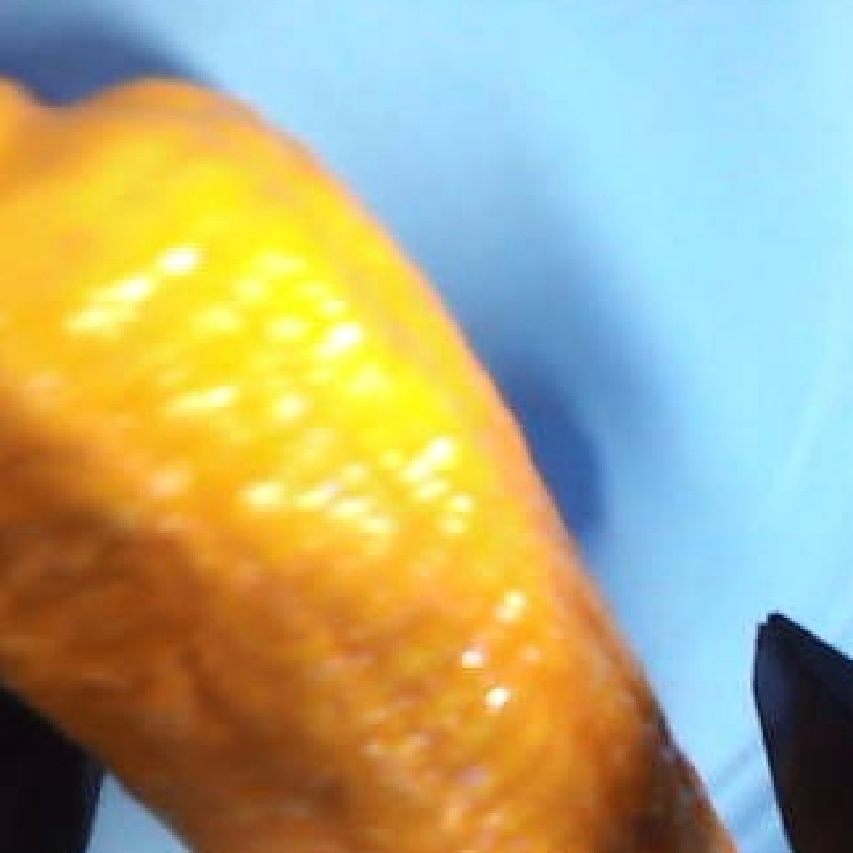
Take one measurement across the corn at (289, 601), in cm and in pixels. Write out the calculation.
Real span ≈ 4.4 cm
Edge pixels: (116, 775), (497, 394)
Span in pixels = √((497 - 116)² + (775 - 394)²) = 539 px
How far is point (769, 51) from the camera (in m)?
0.158
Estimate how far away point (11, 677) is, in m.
0.088
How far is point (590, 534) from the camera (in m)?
0.169
